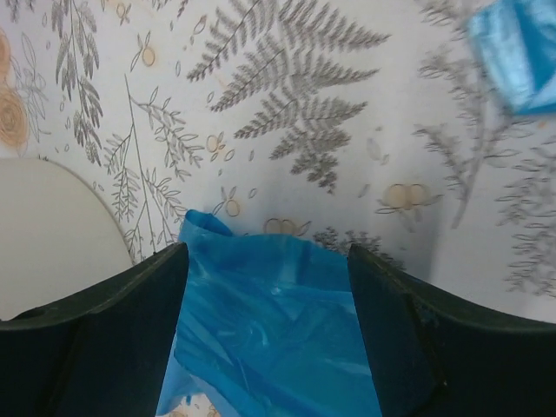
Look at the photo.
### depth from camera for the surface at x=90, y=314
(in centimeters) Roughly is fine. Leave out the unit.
7

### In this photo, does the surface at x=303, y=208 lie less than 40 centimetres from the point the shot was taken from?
yes

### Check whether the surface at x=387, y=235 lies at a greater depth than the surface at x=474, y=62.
yes

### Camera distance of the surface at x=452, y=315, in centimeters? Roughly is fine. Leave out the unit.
7

